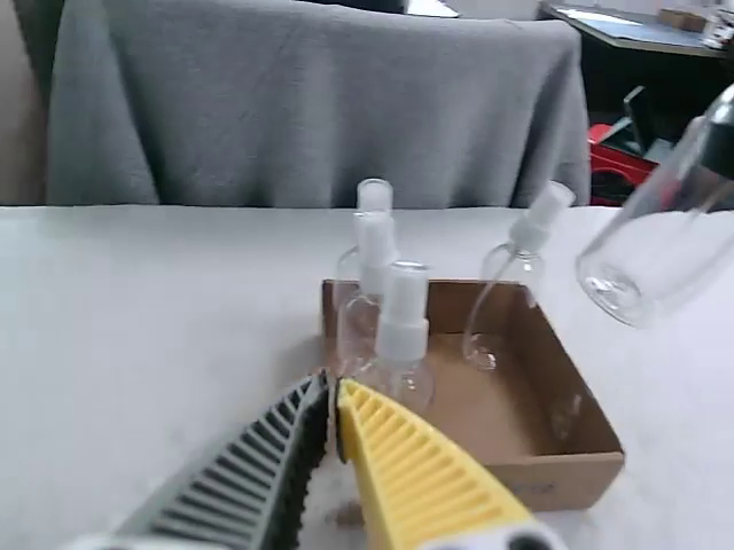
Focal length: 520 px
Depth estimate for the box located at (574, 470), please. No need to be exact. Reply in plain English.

Close to 28 cm.

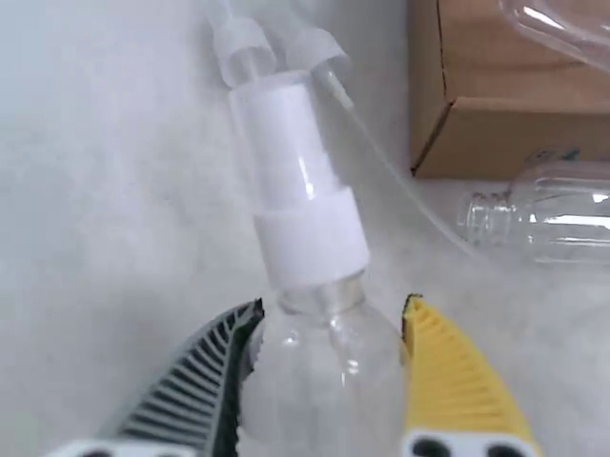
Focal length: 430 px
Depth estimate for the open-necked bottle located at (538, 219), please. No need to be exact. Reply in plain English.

Close to 17 cm.

